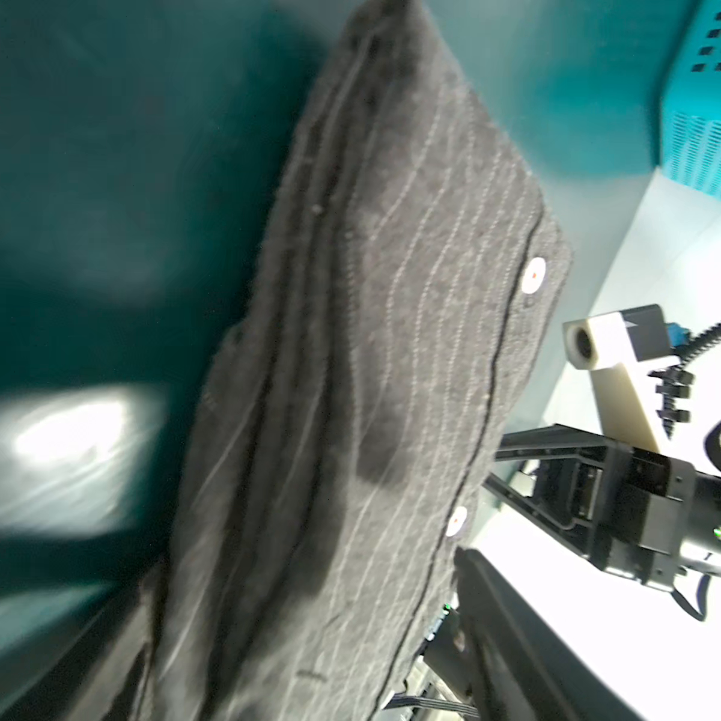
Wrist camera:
**gripper-frame offset to the cloth at (x=365, y=374)?
(A) right by 1.1 cm, then down by 5.0 cm, then forward by 0.5 cm (B) right by 1.1 cm, then up by 5.0 cm, then forward by 0.5 cm**
B

